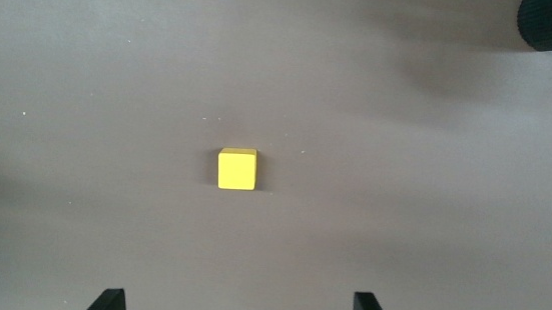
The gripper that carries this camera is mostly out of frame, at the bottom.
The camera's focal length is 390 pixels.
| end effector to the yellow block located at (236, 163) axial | 361 millimetres |
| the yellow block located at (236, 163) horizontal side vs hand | Left |
